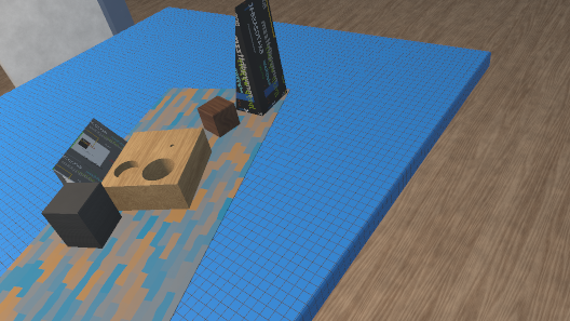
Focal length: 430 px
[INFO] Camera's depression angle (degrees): 40
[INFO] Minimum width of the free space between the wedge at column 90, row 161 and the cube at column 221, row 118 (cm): 11
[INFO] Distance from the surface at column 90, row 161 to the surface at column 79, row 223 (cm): 14
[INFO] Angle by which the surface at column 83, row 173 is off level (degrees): 55
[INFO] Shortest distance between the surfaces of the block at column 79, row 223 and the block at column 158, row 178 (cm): 1
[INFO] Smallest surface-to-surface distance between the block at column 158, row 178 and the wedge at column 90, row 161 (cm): 3
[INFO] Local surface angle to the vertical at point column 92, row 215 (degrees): 0
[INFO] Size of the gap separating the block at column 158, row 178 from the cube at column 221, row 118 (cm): 3
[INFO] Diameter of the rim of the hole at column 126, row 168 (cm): 3
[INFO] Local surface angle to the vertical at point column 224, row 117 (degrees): 1
